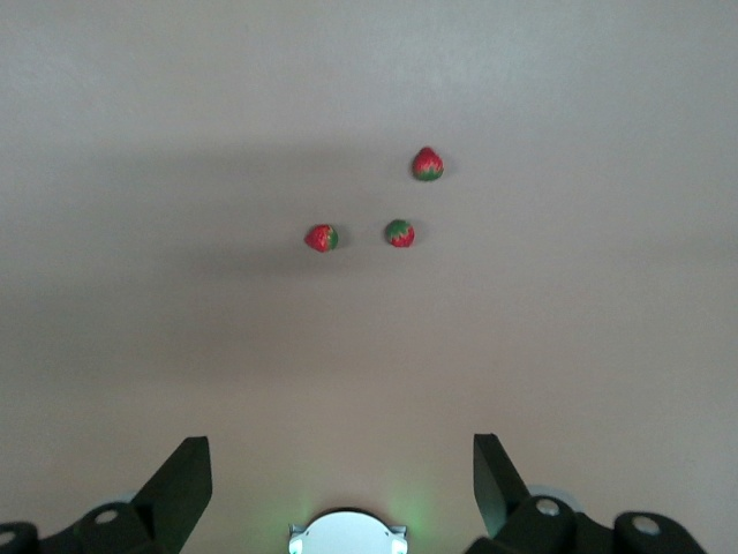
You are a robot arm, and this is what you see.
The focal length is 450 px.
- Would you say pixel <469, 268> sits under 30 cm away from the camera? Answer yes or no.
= No
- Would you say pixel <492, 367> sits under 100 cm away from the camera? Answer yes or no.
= Yes
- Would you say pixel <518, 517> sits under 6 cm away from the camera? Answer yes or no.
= No
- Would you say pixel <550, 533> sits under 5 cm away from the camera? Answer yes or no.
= No
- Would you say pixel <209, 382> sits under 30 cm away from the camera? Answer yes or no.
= No
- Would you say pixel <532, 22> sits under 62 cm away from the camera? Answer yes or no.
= Yes
